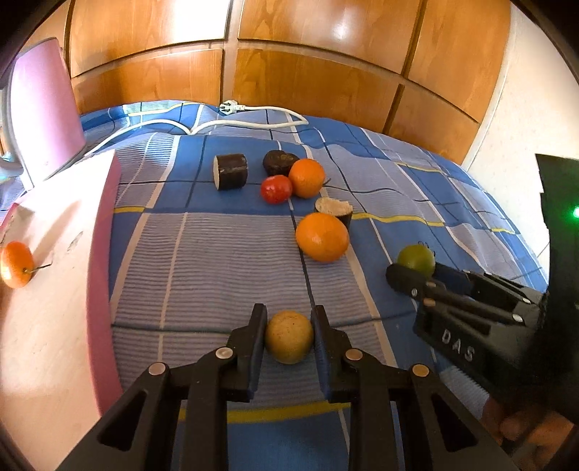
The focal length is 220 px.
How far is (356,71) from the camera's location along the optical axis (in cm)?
33.1

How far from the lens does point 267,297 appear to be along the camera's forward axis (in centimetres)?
13.4

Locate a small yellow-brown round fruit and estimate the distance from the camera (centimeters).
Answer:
(288, 339), 9.7 centimeters

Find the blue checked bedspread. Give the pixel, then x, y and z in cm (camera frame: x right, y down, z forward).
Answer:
(203, 261), at (-5.7, 0.6, 14.3)

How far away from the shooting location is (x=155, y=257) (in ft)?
0.448

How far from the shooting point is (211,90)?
32.6 centimetres

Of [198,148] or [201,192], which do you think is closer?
[201,192]

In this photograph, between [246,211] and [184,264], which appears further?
[246,211]

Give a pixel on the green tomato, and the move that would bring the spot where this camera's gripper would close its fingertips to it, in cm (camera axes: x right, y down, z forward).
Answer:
[416,257], offset (9.6, -3.1, 1.5)

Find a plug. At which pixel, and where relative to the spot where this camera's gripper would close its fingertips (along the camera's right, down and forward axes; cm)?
(228, 107), offset (-11.2, -31.1, 22.0)

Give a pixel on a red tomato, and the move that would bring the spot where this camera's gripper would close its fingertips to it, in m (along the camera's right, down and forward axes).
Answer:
[276,189], offset (-0.009, -0.089, 0.056)

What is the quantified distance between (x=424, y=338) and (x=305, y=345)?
0.195 feet

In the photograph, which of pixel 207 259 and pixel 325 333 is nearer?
pixel 325 333

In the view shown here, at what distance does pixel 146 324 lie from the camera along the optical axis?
105mm

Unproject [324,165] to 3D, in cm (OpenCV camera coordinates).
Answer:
(4.7, -11.1, 26.5)

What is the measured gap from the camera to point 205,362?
0.231 feet

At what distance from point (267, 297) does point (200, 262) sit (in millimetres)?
51

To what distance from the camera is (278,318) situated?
0.343ft

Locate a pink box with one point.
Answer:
(54,254)

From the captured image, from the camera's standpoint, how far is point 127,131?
26.3 centimetres

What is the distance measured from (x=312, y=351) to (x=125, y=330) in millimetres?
108

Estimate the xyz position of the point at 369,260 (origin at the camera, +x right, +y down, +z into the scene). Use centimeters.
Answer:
(6.6, 0.6, 17.0)

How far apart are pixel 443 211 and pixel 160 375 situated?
346 millimetres
